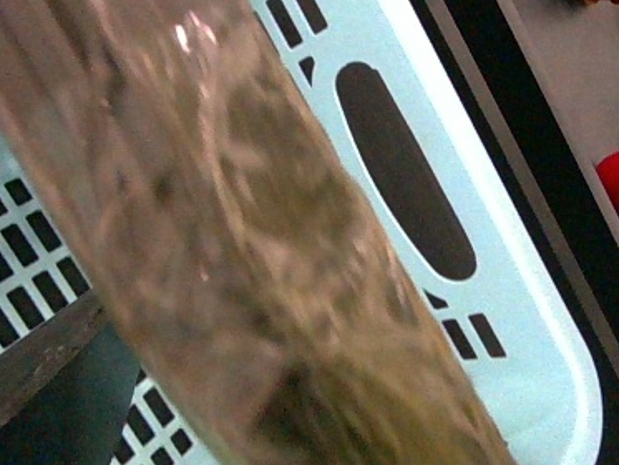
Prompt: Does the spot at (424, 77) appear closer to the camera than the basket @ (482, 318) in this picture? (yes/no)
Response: yes

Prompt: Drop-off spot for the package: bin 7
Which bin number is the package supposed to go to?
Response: Bin 7

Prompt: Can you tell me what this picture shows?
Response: A blurry, shiny clear-plastic package with brownish-green contents is held close to the camera above a pale blue plastic basket with slotted sides and an oval handle hole.

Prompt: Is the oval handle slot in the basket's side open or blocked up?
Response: Open

